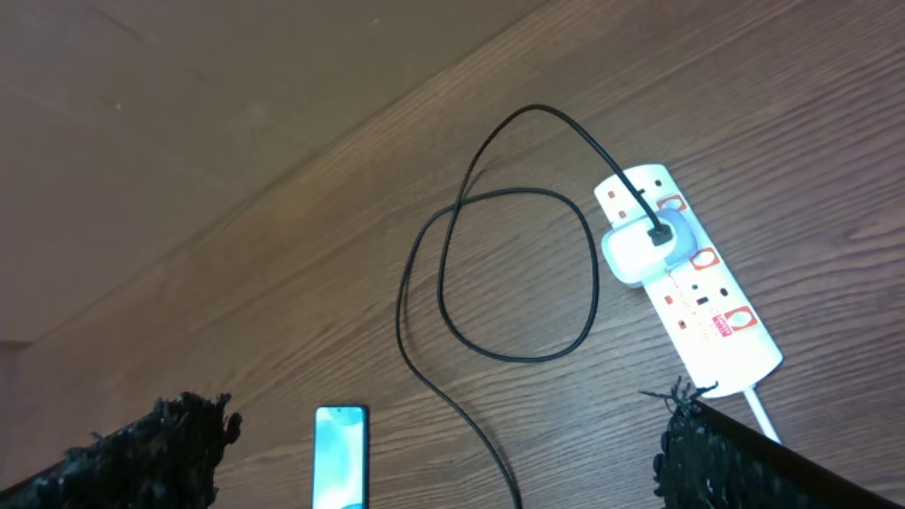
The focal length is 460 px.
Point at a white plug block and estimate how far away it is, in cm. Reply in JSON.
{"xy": [717, 332], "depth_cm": 36.0}
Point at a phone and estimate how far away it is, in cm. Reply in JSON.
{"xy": [341, 422], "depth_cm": 53.1}
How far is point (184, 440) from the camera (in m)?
0.080
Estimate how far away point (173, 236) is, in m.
0.770
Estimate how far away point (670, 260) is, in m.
0.365
